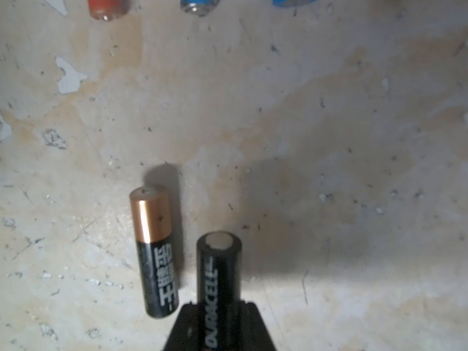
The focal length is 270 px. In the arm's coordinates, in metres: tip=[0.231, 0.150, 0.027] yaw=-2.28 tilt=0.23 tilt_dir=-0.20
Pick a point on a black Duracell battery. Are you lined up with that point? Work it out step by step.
Black Duracell battery: at (218, 283)
Where the gripper would land: (207, 320)
Gap right in the picture ≈ 0.005 m
Gap up in the picture ≈ 0.024 m
Picture right, in the arm's axes = (cos(yaw), sin(yaw)) = (cos(-2.28), sin(-2.28)) = (-0.651, -0.759)
Picture up, in the arm's axes = (-sin(yaw), cos(yaw)) = (0.759, -0.651)
Move = gap right × picture right + gap up × picture up = 0.005 × (-0.651, -0.759) + 0.024 × (0.759, -0.651) = (0.015, -0.019) m
Target = tip + move = (0.231, 0.150) + (0.015, -0.019) = (0.246, 0.131) m
Length of the move = √(0.015² + (-0.019)²) = 0.024 m
Lined up (within 0.02 m)? 0.024 ≥ 0.02, so no
